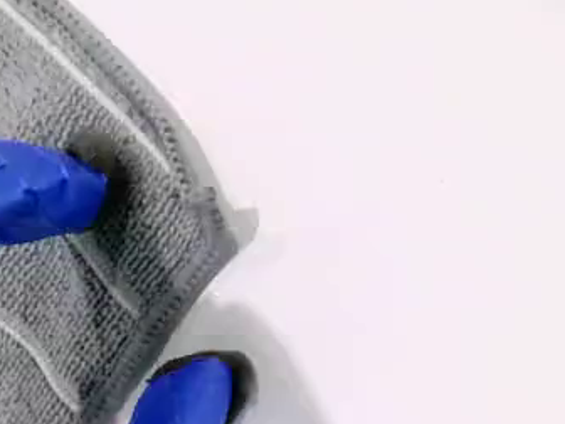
how far away is the spot at (305, 153) from the camera in this shot
14.3cm
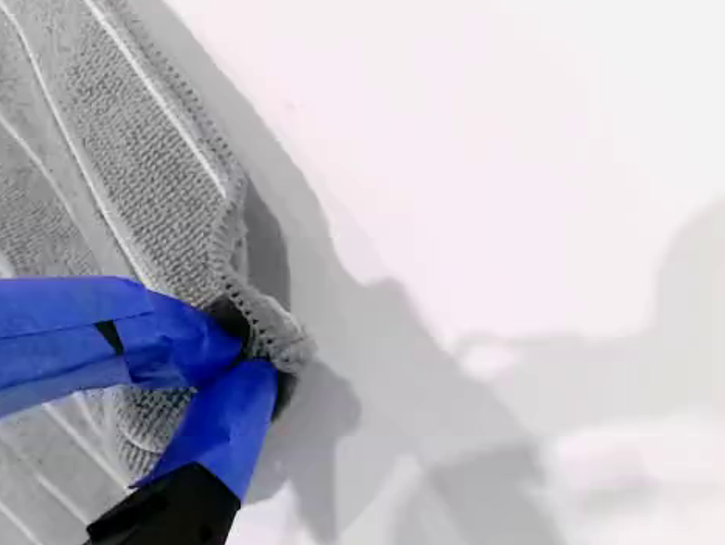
how far away is the spot at (430, 466) from the camera in this shot
17.7cm
